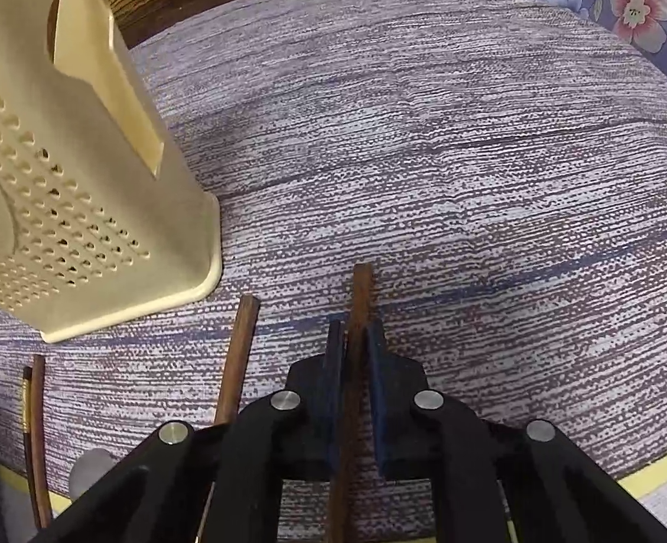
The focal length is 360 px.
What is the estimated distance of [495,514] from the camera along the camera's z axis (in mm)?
46

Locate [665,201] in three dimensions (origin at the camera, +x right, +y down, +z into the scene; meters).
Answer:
(0.160, -0.029, 0.118)

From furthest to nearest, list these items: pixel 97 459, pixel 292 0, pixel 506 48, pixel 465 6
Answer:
pixel 292 0, pixel 465 6, pixel 506 48, pixel 97 459

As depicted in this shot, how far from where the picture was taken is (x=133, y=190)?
0.105 m

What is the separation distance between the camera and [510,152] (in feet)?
0.515

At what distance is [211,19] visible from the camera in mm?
354

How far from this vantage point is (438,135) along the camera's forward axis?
0.172 m

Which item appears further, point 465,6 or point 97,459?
point 465,6

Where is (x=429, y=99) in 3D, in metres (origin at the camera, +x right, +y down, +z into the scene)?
(0.055, -0.099, 0.188)

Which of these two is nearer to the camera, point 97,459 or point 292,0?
point 97,459

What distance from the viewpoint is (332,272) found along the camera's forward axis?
0.149 meters

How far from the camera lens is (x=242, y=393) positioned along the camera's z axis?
0.132 metres

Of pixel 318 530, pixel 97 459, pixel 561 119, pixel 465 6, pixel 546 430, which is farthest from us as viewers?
pixel 465 6

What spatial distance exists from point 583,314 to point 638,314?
26mm

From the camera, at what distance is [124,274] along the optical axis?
0.133 meters

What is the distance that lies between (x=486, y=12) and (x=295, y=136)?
211 mm

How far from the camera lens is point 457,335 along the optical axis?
4.91 inches

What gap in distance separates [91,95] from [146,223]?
0.050 metres

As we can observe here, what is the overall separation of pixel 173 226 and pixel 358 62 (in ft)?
0.576

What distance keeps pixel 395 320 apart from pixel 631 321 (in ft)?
0.315

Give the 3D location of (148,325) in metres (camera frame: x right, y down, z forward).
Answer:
(-0.088, 0.027, 0.156)

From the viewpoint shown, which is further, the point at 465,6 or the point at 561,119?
the point at 465,6

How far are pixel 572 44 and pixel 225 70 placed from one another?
0.285 m
